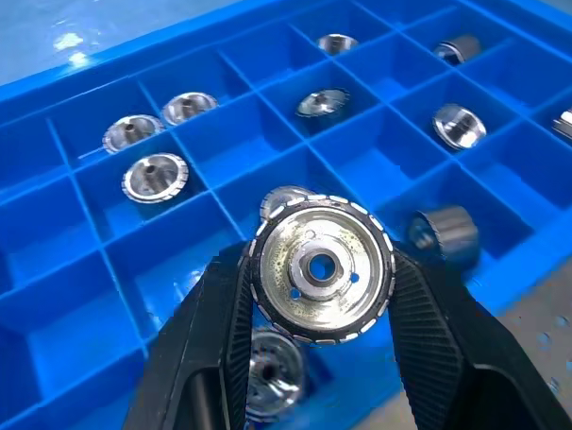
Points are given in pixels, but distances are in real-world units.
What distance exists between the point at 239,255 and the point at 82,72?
0.578ft

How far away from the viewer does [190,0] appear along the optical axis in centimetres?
37.0

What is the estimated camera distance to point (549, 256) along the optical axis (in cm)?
14.9

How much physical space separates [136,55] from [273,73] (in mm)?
101

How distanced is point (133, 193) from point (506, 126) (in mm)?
211

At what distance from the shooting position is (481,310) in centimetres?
7.1

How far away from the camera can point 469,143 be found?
0.726 ft

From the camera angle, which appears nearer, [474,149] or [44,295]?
[44,295]

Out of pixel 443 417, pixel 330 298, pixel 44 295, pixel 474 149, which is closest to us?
pixel 443 417

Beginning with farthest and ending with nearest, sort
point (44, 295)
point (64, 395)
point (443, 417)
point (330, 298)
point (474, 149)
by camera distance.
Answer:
point (474, 149) → point (44, 295) → point (64, 395) → point (330, 298) → point (443, 417)

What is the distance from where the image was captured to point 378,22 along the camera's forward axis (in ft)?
0.87

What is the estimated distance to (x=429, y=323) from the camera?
0.07 m

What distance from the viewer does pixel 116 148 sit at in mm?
211

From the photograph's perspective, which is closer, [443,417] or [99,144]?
[443,417]

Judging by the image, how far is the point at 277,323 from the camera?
0.10 m

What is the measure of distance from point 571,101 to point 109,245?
270 mm

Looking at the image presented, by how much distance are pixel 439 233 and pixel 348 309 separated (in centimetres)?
10.2

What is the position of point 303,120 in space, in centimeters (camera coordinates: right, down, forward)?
(1.1, -6.0, 23.5)

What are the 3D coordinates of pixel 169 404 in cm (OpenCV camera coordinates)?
(-1.8, 2.9, 5.6)

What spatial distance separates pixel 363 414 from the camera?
0.11 m

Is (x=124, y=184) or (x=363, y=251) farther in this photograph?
(x=124, y=184)

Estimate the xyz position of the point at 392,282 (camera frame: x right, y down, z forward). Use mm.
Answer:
(26, 17, 93)
